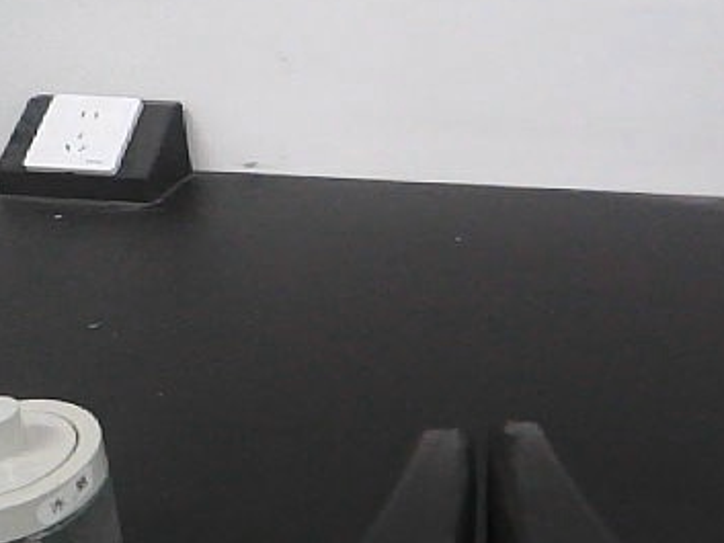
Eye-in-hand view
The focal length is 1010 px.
Give the depth of the surface at <452, 117> relative to the camera. I need it in centimetres.
90.8cm
From this vantage point, how far off is the surface at <52, 85>? I need it in centimetres.
99.4cm
what is distance between the surface at <657, 462> and the surface at <452, 117>
I need it in centimetres.
44.6cm
What is the Euclidean distance between the surface at <282, 189> and the surface at <52, 85>? I need it in centimetres.
24.6cm
